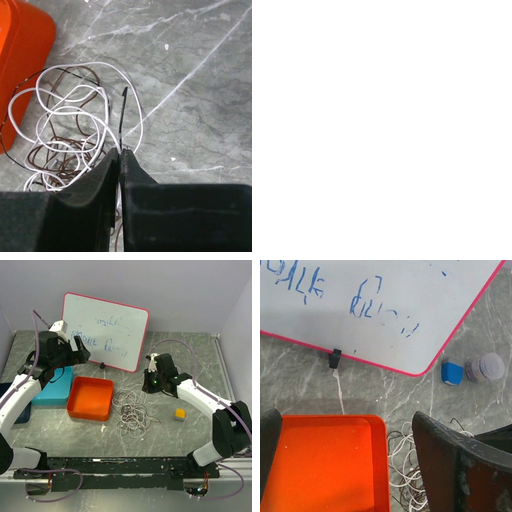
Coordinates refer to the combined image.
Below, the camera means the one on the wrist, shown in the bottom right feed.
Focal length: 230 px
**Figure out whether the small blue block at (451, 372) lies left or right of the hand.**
Right.

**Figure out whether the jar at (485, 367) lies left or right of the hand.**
Right.

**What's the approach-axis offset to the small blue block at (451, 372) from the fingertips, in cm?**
About 25.0 cm.

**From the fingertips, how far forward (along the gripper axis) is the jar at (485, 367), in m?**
About 0.257 m.

